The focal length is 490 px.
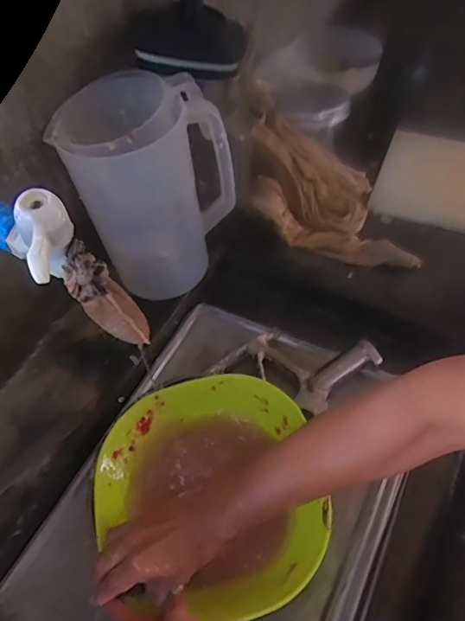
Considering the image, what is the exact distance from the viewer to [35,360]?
2.185ft

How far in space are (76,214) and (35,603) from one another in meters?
0.45

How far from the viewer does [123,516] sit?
1.652 ft

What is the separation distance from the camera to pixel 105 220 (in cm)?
59.3

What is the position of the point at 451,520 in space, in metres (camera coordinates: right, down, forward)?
(0.233, 0.222, 0.519)

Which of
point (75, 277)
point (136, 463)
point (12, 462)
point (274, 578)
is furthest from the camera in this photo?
point (12, 462)

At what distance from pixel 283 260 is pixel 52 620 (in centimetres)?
52.0

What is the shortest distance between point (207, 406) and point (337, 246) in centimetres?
31.5

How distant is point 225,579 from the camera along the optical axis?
0.48m

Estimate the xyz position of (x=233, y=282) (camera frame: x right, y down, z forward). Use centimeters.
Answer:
(0.2, -4.5, 79.0)

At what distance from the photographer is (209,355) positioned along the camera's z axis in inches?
27.61

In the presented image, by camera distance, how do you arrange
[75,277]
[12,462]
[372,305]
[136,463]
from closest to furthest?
1. [75,277]
2. [136,463]
3. [12,462]
4. [372,305]

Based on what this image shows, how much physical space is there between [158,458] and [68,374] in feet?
0.64

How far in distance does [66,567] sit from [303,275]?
476mm

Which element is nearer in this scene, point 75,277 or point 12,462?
point 75,277

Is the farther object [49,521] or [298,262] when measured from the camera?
[298,262]

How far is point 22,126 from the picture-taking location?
53.5 cm

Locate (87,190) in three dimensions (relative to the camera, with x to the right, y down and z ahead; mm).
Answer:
(-166, -137, 560)

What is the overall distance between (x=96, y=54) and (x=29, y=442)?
0.48 metres

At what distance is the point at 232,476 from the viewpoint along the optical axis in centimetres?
49.9

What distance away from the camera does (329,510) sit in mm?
455

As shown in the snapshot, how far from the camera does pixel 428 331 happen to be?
26.20 inches

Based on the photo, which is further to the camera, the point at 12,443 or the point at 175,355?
the point at 175,355
